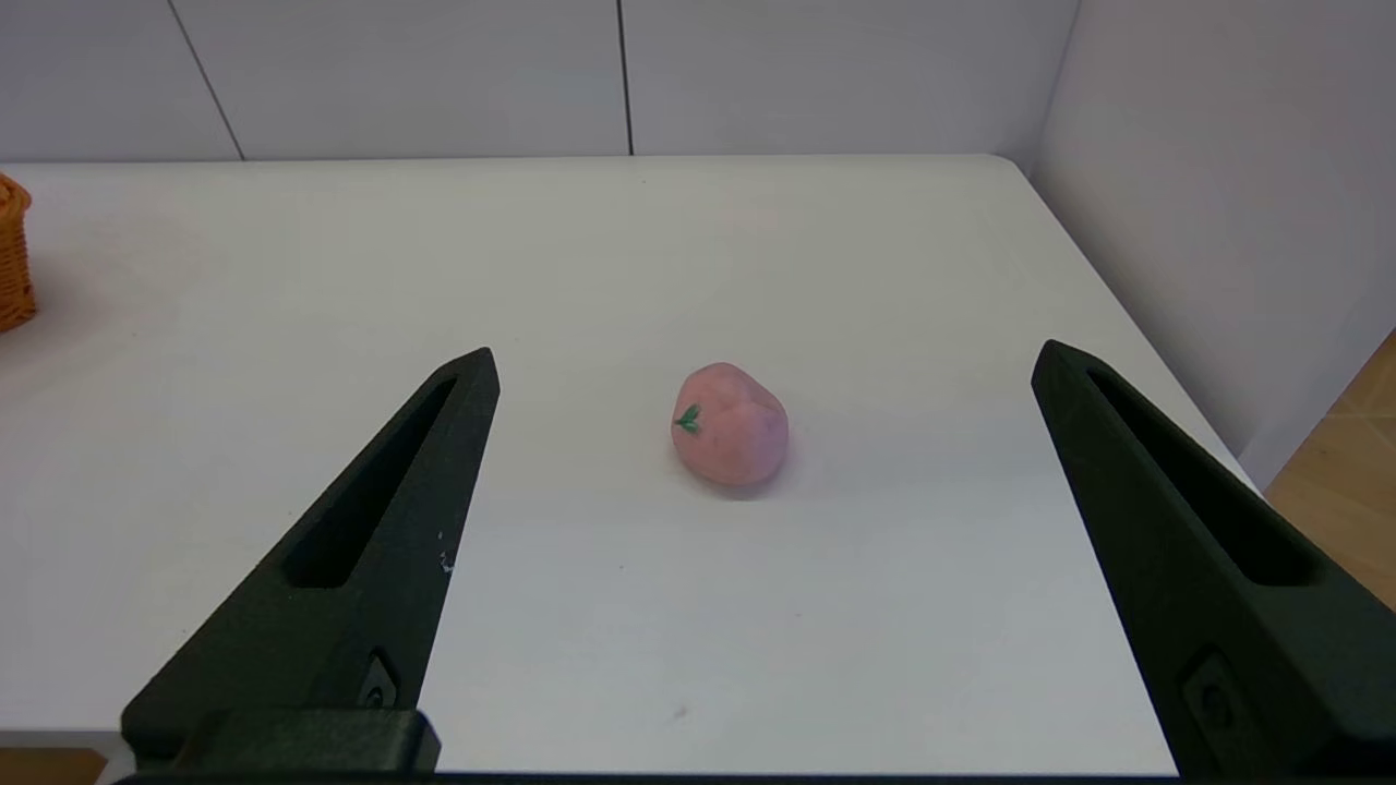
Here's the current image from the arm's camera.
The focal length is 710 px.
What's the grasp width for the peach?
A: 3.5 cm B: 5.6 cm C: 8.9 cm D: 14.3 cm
B: 5.6 cm

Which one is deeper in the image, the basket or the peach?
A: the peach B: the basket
B: the basket

